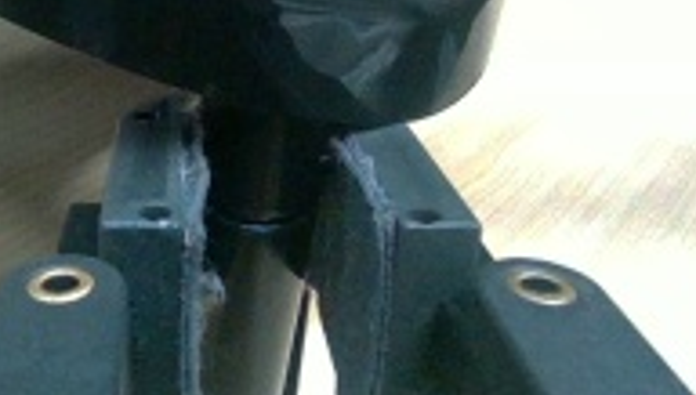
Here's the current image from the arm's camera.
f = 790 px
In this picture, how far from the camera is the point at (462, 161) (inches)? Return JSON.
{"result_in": 10.3}

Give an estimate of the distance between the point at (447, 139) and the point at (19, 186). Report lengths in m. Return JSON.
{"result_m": 0.138}

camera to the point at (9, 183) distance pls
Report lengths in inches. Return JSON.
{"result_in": 8.2}

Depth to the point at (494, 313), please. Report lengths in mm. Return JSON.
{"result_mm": 74}

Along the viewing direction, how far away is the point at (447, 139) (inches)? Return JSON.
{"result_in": 10.6}

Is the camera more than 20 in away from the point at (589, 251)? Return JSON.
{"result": false}

